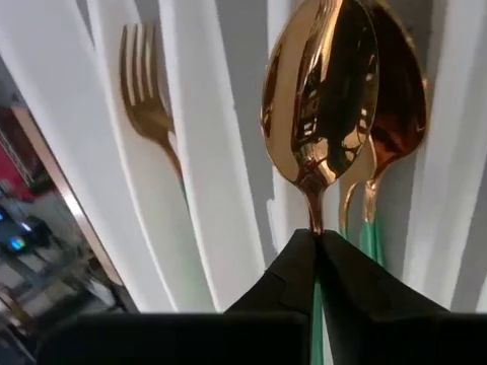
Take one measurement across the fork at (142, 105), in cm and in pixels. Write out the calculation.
Actual span ≈ 2.0 cm
Endpoints: (126, 109), (161, 102)
Span in the image = sqrt((161 - 126)^2 + (109 - 102)^2) = 36 px
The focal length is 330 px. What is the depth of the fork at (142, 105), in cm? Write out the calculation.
Depth = focal length * actual span / span in the image = 330 * 2.0 / 36 = 18.3 cm
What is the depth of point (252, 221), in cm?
19.3
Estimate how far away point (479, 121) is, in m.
0.11
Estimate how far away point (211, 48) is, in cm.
14.3
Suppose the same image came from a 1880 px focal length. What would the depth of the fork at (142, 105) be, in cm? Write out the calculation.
Depth = focal length * actual span / span in the image = 1880 * 2.0 / 36 = 104.4 cm
